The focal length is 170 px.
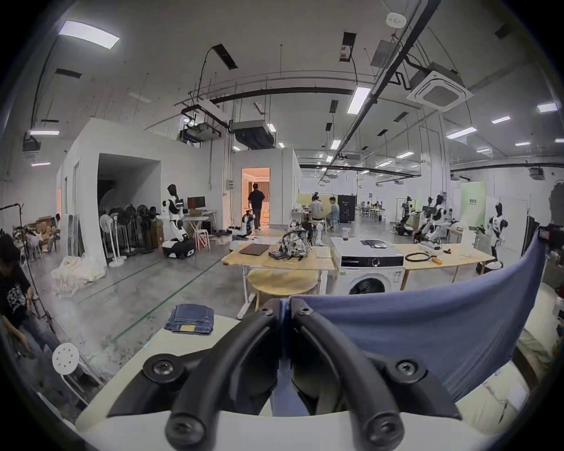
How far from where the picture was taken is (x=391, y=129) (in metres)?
6.557

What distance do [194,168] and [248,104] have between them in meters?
3.388

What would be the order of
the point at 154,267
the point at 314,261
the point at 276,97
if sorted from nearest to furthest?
the point at 314,261 < the point at 154,267 < the point at 276,97

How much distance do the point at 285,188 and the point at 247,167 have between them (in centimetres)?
170.0

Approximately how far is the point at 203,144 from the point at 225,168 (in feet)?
4.340

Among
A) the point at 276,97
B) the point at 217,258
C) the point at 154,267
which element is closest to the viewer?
the point at 154,267

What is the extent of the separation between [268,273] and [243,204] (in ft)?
16.120

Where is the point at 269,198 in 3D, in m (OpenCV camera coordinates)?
(-0.481, -1.057, 6.264)

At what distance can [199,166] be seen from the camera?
519.6 centimetres

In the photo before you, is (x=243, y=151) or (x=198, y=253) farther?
(x=243, y=151)

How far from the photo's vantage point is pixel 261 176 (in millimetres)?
6480

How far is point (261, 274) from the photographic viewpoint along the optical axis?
178.7 cm

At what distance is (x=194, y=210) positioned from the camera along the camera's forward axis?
4553 mm

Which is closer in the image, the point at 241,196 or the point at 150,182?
the point at 150,182

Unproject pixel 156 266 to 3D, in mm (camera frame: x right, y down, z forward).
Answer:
(-2454, 792, 2611)

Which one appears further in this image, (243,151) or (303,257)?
(243,151)

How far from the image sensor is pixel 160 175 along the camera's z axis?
3.634m

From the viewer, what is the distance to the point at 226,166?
568.4cm

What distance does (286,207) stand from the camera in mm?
6144

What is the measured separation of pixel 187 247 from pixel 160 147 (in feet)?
9.660

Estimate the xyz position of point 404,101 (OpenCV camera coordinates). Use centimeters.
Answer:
(449.1, -458.6, 390.1)

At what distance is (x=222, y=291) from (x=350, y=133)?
19.811 feet

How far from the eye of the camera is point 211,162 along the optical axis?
5.456 meters
